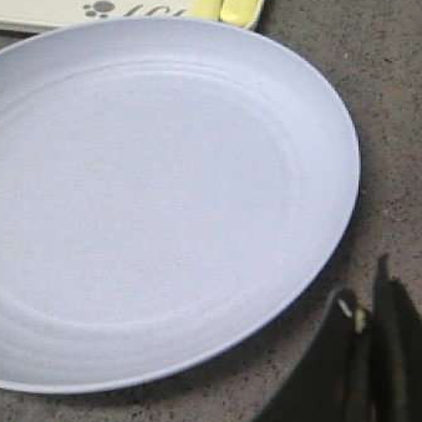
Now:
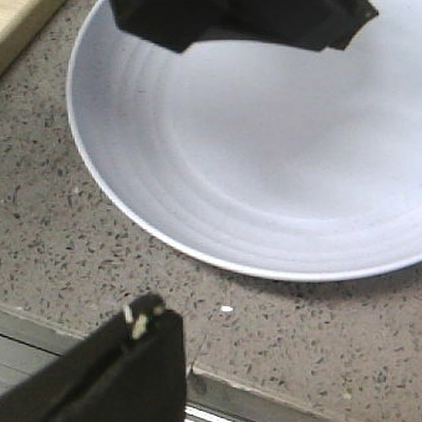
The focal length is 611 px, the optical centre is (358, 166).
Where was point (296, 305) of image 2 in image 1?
[133, 413]
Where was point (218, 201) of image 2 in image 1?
[38, 322]
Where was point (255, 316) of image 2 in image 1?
out of view
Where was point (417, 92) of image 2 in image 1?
[239, 173]
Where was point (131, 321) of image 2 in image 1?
on the gripper
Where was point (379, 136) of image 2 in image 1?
[205, 222]
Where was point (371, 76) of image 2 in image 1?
[192, 165]
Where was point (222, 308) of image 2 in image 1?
out of view
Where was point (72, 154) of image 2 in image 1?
out of view
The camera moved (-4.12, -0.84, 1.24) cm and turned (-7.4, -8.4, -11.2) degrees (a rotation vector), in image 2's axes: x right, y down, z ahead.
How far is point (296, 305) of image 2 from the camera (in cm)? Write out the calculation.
Same point in image 1: (133, 413)
Lens distortion: small
Corrected for the turn = (133, 413) rotated by (7.4, 8.4, 11.2) degrees = (204, 281)
Parallax in x = 204 - 296 = -92 px
Pixels from centre = 204 - 358 = -154 px
Depth = (focal length * move right - pixels from centre * move ahead) / parallax = (611 * (-4.12) - (-154) * 1.24) / (-92) = (-2517.32 - (-190.96)) / (-92) = -2326.36 / (-92) = 25.3 cm
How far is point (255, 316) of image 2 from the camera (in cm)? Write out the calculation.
Same point in image 1: out of view, so can't triangulate
Depth ~ 25.5 cm
